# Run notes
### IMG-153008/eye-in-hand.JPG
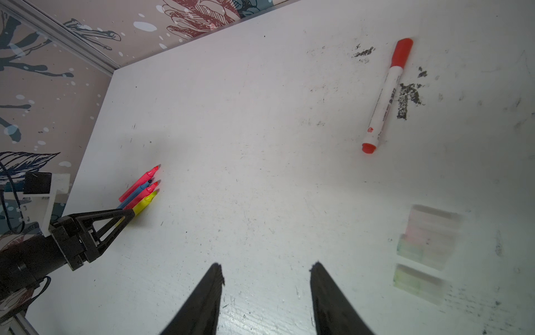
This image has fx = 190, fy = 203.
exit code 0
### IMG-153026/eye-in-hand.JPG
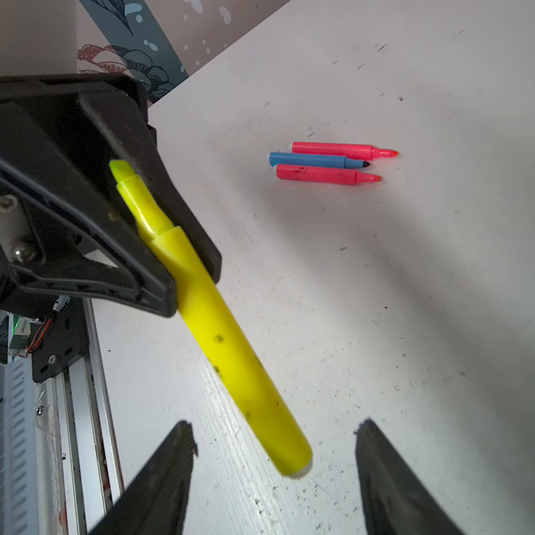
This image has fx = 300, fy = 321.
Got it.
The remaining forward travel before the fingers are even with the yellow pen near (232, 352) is 1.2 cm.
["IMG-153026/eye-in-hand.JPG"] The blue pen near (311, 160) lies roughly 29.5 cm from the fingertips.
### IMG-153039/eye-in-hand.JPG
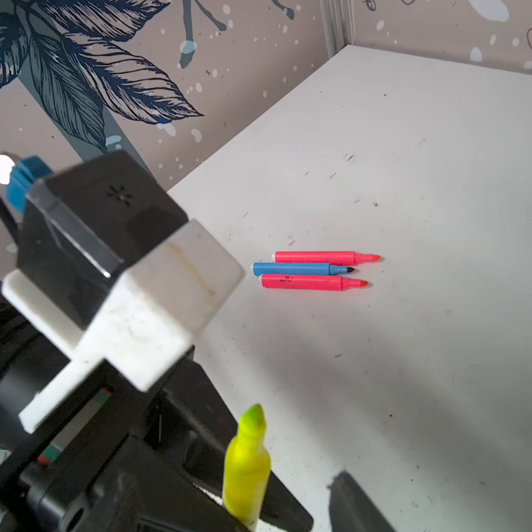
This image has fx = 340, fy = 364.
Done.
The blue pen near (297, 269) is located 31.8 cm from the end effector's fingertips.
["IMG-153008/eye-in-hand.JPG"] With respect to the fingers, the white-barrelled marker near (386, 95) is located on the right.
